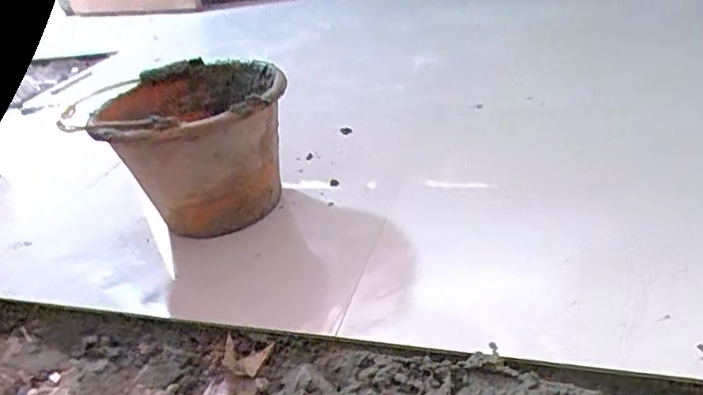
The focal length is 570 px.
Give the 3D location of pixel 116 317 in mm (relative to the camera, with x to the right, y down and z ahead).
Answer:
(-313, 161, 756)

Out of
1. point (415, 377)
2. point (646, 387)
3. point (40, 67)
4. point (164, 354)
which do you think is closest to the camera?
point (646, 387)

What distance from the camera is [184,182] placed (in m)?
0.838

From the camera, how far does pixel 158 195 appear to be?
2.802 ft

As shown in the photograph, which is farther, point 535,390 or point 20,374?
point 20,374

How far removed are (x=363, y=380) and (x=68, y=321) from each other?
44.3 cm

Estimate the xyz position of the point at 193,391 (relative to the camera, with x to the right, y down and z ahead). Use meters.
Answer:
(-0.182, 0.223, 0.651)

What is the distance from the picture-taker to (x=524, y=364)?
1.854 ft

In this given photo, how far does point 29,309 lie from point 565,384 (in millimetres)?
712

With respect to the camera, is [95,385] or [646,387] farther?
[95,385]

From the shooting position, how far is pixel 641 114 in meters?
0.646

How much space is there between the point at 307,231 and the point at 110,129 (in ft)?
1.238

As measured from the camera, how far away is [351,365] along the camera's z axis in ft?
2.009

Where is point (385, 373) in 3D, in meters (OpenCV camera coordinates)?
(0.036, 0.184, 0.593)

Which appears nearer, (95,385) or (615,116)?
(615,116)

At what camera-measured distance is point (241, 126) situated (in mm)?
786

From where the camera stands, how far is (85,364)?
731 mm

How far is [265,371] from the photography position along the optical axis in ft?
2.109

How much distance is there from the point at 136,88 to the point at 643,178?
790 mm

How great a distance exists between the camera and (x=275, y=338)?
671 millimetres

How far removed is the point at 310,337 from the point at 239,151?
296mm

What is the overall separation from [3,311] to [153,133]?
34.3 centimetres

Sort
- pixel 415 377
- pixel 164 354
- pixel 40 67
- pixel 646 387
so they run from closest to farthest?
pixel 646 387
pixel 415 377
pixel 164 354
pixel 40 67
